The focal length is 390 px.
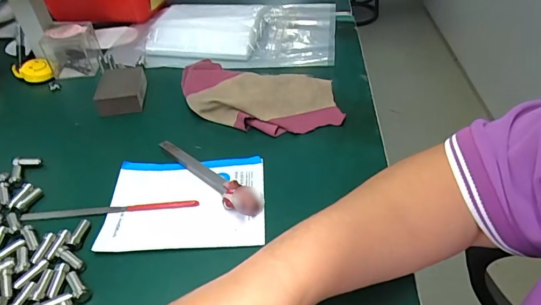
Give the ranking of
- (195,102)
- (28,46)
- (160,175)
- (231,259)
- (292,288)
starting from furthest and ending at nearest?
(28,46)
(195,102)
(160,175)
(231,259)
(292,288)

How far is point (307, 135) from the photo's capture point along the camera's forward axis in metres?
0.416

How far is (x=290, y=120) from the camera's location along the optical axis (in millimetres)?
426

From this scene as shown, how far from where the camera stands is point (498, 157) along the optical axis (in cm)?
27.1

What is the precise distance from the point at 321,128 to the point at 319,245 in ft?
0.692

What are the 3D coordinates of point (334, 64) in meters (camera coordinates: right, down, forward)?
(0.085, -0.117, 0.521)

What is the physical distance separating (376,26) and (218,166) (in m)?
2.127

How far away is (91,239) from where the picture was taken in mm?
329

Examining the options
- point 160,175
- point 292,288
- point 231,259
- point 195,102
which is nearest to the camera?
point 292,288

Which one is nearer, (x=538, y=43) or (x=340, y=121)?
(x=340, y=121)

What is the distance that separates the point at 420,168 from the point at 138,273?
0.229 metres

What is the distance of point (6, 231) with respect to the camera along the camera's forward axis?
33.4 centimetres

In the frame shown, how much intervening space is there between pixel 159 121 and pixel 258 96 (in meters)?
0.127

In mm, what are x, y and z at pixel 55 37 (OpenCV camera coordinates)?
(-284, -152, 520)

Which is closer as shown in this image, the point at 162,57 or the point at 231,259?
the point at 231,259

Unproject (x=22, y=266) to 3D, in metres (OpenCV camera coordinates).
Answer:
(-0.194, 0.089, 0.308)

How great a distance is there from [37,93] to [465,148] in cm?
51.2

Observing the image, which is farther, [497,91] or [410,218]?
[497,91]

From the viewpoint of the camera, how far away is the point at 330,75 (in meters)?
0.515

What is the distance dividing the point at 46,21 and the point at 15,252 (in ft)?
1.160

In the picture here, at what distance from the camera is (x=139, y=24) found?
666 millimetres

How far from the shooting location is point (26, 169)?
40.5cm

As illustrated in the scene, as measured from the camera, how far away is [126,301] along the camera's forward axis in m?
0.288
